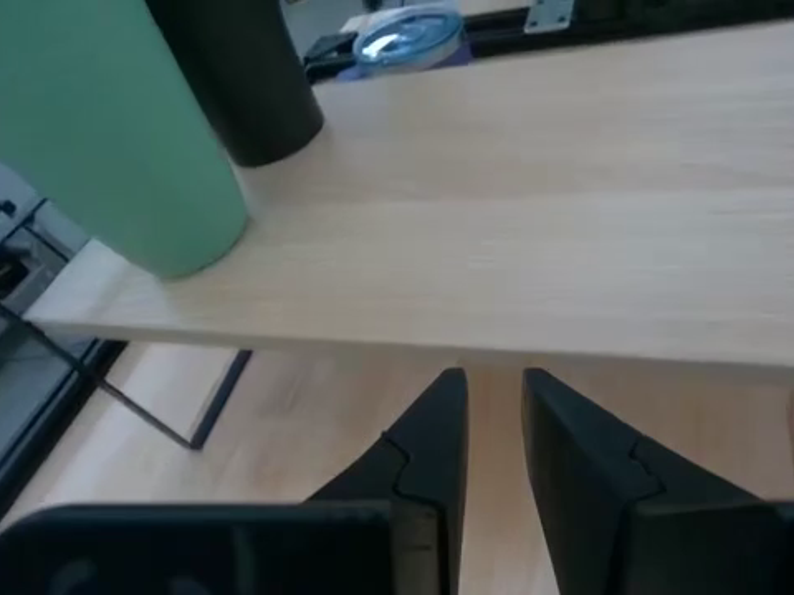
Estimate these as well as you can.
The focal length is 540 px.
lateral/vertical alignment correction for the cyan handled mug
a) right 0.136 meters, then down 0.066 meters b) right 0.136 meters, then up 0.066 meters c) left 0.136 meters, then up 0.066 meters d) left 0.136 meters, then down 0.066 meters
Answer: c) left 0.136 meters, then up 0.066 meters
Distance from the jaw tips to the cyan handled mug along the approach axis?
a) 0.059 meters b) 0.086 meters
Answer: b) 0.086 meters
